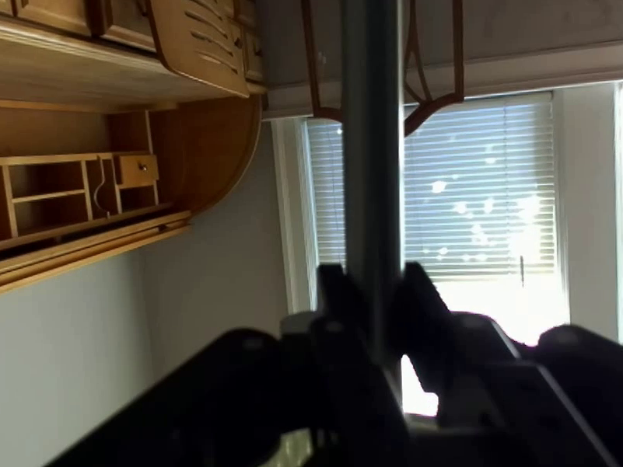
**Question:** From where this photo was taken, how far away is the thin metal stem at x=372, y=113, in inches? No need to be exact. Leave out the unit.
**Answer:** 6

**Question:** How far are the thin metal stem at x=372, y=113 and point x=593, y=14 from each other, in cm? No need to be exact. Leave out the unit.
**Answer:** 147

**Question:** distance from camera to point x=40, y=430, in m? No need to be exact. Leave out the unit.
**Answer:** 1.49

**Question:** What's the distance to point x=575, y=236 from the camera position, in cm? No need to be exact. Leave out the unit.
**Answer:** 147

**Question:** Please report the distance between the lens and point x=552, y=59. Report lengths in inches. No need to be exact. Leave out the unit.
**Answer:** 56

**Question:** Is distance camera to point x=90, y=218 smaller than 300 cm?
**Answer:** yes

